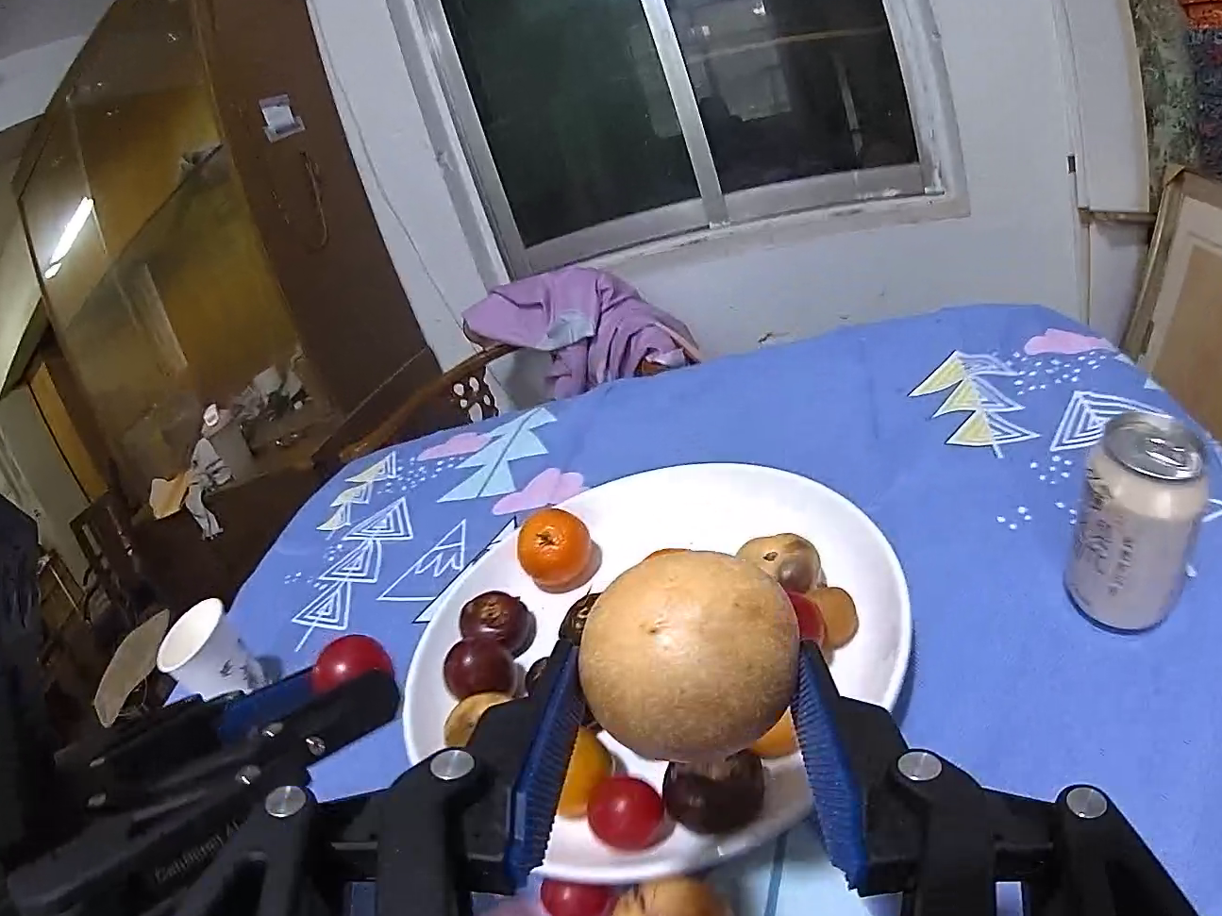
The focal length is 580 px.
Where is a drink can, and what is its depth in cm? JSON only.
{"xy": [1144, 501], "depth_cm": 18.3}
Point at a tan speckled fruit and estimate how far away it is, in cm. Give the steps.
Pixel: (687, 646)
Edge pixels: (579, 656), (796, 656)
Span in pixels = 796 - 579 = 217 px
Physical span ≈ 4.2 cm
Distance = focal length · physical span / span in pixels = 580 · 4.2 / 217 = 11.2 cm
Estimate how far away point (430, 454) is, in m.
0.583
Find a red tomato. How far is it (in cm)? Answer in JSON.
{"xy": [625, 812], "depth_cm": 19.2}
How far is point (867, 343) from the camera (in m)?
0.506
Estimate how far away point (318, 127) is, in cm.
93.4
